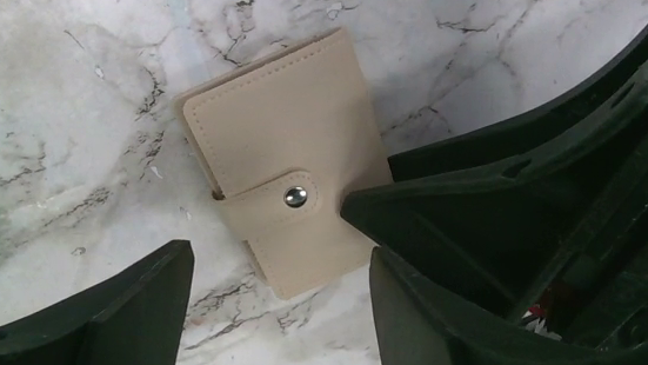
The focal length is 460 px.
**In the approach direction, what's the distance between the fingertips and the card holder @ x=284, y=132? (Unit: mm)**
About 62 mm, forward only.

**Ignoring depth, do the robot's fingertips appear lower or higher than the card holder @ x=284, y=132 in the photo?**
The robot's fingertips are lower in the photo.

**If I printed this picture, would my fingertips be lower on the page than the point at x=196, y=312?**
No.

